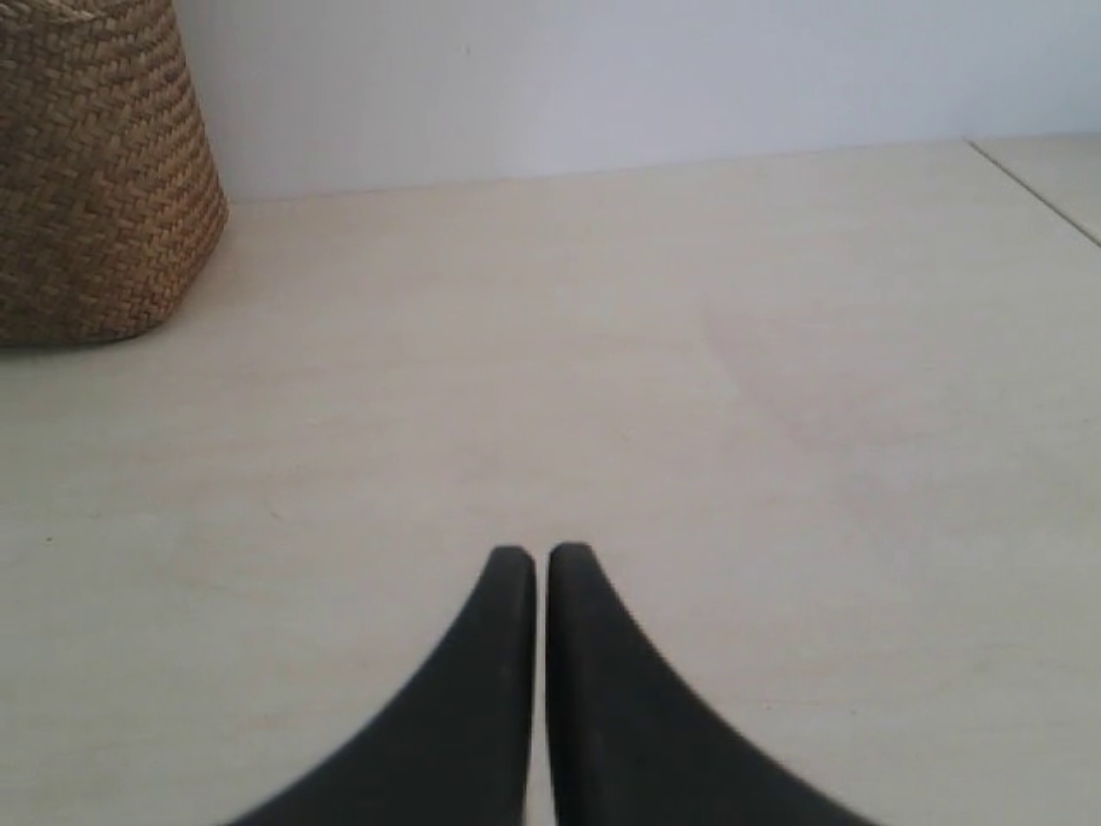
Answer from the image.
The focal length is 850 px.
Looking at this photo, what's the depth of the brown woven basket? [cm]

48.4 cm

